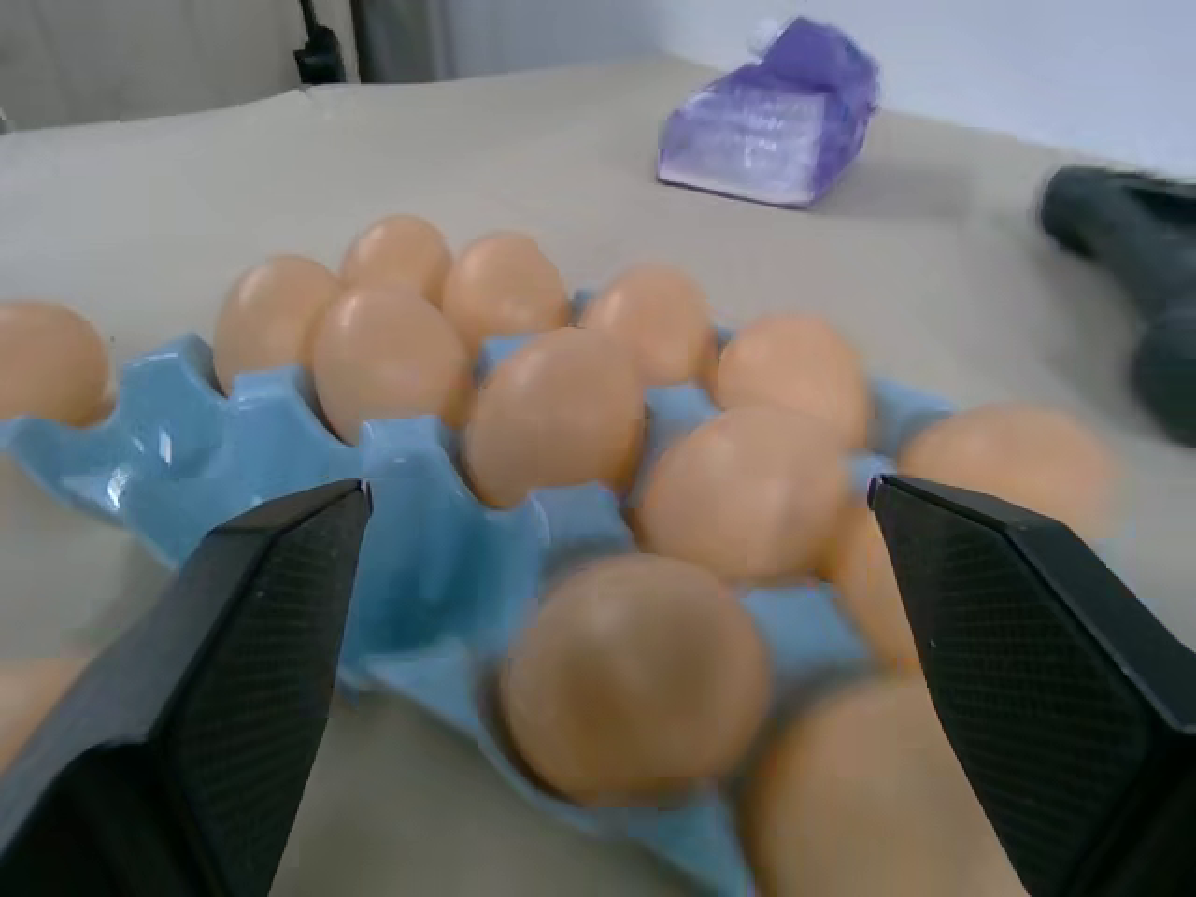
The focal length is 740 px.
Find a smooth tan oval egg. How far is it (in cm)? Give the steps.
Pixel: (557, 412)
Edge pixels: (466, 428), (643, 400)
Size in pixels = sqrt((643 - 466)^2 + (428 - 400)^2) = 179 px
Physical size ≈ 4.1 cm
Depth = focal length * physical size / size in pixels = 740 * 4.1 / 179 = 16.9 cm
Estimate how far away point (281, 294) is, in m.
0.213
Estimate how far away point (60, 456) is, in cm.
17.8
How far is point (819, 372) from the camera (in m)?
0.171
